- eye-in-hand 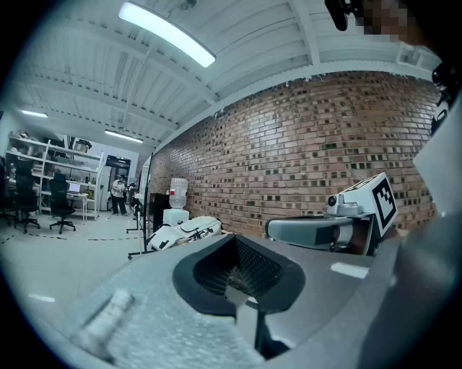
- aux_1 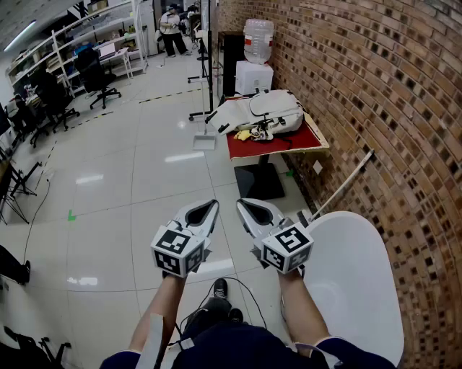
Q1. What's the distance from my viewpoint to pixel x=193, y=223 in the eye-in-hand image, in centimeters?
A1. It's 87 cm away.

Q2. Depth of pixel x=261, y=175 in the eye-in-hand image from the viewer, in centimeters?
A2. Around 102 cm.

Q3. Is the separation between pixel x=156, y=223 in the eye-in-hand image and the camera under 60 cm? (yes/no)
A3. No

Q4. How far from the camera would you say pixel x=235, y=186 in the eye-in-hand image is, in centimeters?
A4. It's about 117 cm away.

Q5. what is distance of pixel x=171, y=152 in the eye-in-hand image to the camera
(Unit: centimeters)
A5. Maybe 243 cm.

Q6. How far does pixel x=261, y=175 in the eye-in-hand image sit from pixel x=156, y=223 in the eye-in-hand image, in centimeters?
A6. 182 cm

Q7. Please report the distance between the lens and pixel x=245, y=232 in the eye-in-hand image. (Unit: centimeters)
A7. The camera is 103 cm from pixel x=245, y=232 in the eye-in-hand image.

